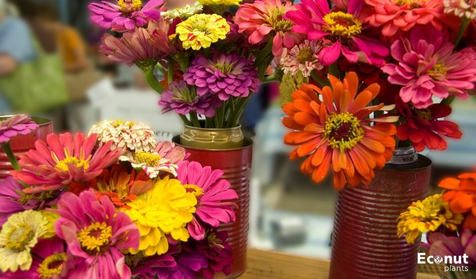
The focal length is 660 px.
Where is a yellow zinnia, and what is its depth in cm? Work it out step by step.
Pixel: (161, 216)
Opposite edges: (136, 253), (179, 182)
Apparent size = √((179 - 136)² + (253 - 182)²) = 83 px
Real size ≈ 8.0 cm
Distance from the camera = focal length · real size / apparent size = 660 · 8.0 / 83 = 63.6 cm
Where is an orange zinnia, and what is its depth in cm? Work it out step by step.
Pixel: (339, 131)
Opposite edges: (293, 93), (382, 167)
Apparent size = √((382 - 293)² + (167 - 93)²) = 116 px
Real size ≈ 11.4 cm
Distance from the camera = focal length · real size / apparent size = 660 · 11.4 / 116 = 64.9 cm
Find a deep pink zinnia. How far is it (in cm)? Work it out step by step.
Pixel: (64, 161)
Opposite edges: (11, 175), (122, 150)
Apparent size = √((122 - 11)² + (175 - 150)²) = 114 px
Real size ≈ 11.0 cm
Distance from the camera = focal length · real size / apparent size = 660 · 11.0 / 114 = 63.7 cm
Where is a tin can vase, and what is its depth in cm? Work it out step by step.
Pixel: (238, 182)
Opposite edges: (215, 130), (244, 271)
Apparent size = √((244 - 215)² + (271 - 130)²) = 144 px
Real size ≈ 18.1 cm
Distance from the camera = focal length · real size / apparent size = 660 · 18.1 / 144 = 83.0 cm
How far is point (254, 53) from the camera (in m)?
0.797
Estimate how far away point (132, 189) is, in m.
0.653
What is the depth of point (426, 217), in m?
0.622
